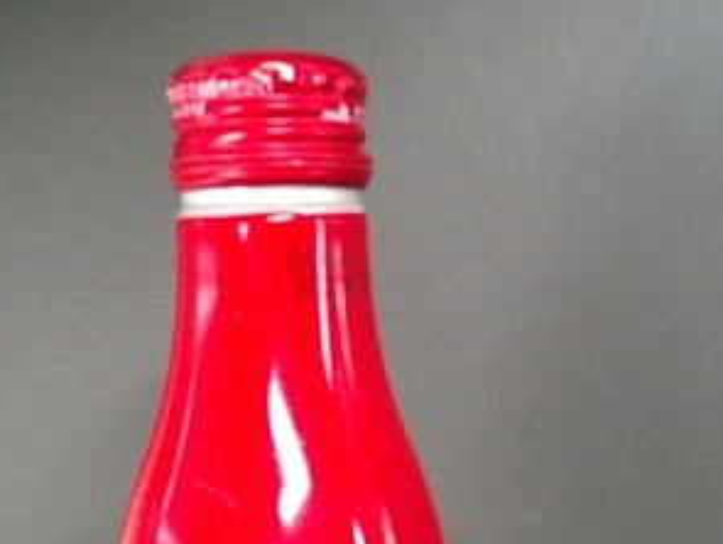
**distance camera the point at 265,238
[centimeters] Just the number.**
12.0

**Depth estimate for the point at 344,285, please. [centimeters] Just the number.**
12.3

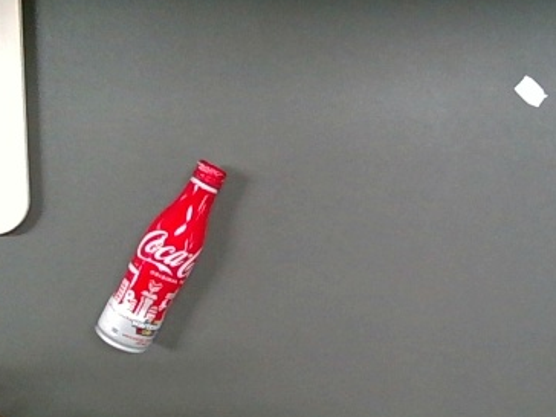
**distance camera the point at 350,159
[centimeters] Just the number.**
56.7

**Depth estimate for the point at 284,132, please. [centimeters] Just the number.**
57.1

